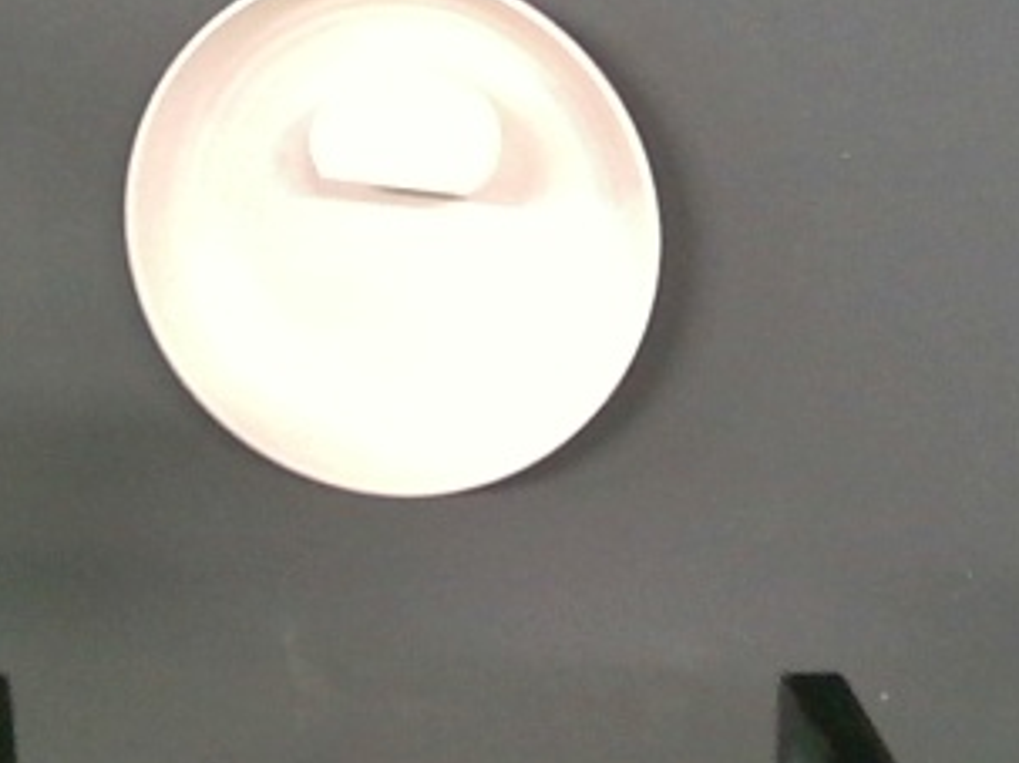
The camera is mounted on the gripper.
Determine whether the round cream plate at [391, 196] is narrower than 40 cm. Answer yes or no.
Yes.
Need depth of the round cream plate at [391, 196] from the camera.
47.8 cm.
